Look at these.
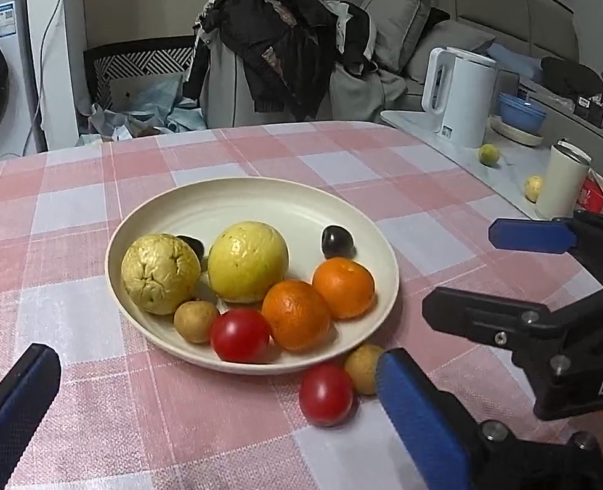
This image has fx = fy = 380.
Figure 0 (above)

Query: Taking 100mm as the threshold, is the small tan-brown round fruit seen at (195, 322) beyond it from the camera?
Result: Yes.
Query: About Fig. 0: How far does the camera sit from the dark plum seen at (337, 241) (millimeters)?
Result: 279
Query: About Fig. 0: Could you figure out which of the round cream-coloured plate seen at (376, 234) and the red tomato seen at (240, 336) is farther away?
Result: round cream-coloured plate
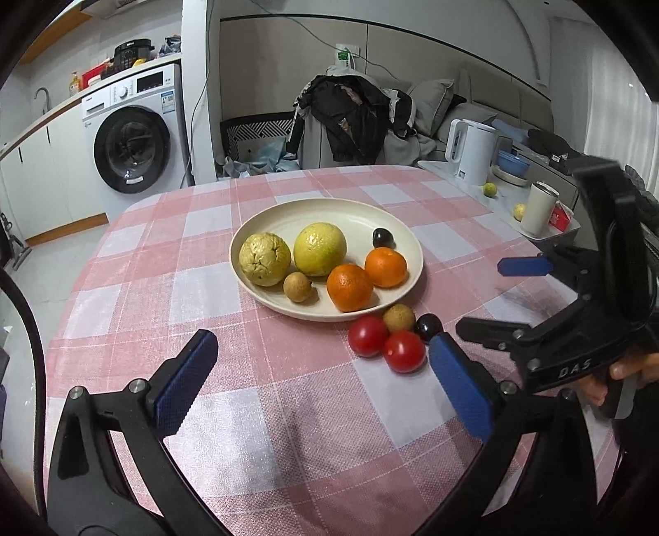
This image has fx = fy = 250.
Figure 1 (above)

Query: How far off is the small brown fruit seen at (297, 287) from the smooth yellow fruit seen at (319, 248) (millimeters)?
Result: 38
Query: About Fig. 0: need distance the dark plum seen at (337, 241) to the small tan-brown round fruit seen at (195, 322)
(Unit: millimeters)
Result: 125
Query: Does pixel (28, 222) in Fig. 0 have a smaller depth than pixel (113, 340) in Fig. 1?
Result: No.
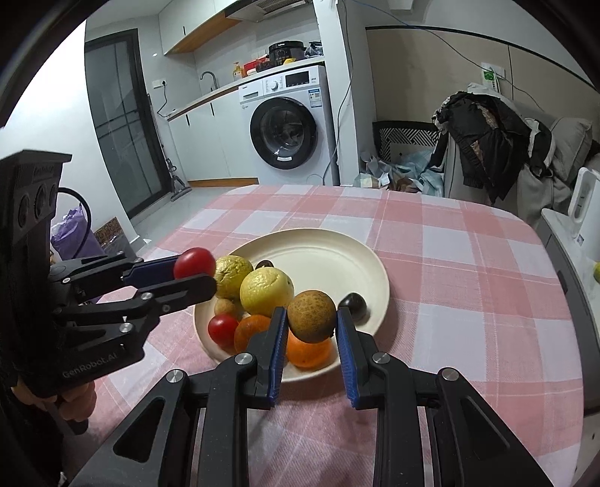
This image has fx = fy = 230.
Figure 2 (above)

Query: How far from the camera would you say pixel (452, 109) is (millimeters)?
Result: 669
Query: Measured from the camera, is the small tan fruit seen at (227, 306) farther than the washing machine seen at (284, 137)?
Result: No.
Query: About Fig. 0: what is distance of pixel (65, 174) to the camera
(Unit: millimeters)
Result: 356
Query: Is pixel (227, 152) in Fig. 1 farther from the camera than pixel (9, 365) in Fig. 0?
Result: Yes.
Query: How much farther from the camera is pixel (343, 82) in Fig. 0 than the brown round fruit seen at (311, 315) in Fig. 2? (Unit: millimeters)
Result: 1038
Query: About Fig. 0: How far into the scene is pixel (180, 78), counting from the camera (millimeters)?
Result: 1593
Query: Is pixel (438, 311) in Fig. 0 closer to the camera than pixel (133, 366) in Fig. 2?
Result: Yes.
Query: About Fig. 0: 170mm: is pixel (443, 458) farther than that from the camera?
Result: No.
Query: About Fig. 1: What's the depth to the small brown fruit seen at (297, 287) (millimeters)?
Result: 208
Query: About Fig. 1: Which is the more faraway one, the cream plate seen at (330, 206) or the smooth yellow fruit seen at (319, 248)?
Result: cream plate
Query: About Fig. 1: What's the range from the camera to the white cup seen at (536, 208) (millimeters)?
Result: 466
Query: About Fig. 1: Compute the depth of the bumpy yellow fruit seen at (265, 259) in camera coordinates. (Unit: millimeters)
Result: 208
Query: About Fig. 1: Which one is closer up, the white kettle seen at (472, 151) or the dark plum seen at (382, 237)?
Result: dark plum
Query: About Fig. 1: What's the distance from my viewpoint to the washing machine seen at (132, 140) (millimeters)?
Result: 1039
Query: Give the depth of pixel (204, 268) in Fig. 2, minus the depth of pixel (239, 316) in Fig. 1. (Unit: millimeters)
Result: -67
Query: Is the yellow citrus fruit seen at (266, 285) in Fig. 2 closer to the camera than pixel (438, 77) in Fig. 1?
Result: Yes.
